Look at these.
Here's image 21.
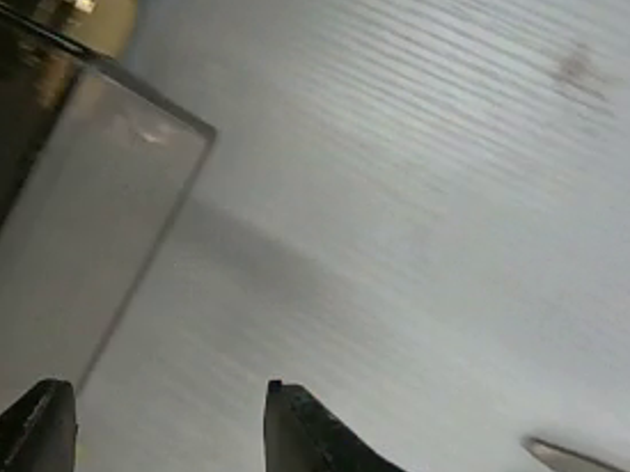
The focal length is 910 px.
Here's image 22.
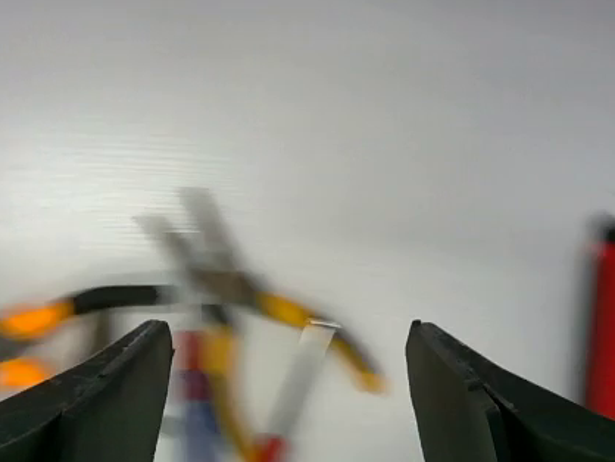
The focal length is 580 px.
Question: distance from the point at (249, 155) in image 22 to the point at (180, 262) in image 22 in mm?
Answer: 75 mm.

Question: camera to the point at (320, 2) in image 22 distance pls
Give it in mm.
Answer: 365 mm.

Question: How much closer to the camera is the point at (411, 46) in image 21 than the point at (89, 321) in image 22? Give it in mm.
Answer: 57 mm.

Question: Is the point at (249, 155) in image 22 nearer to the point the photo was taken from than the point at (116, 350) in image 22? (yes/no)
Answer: No.

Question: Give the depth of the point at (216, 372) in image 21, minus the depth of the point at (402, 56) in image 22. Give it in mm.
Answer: -98 mm.

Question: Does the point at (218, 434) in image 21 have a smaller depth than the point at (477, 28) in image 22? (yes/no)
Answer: Yes.

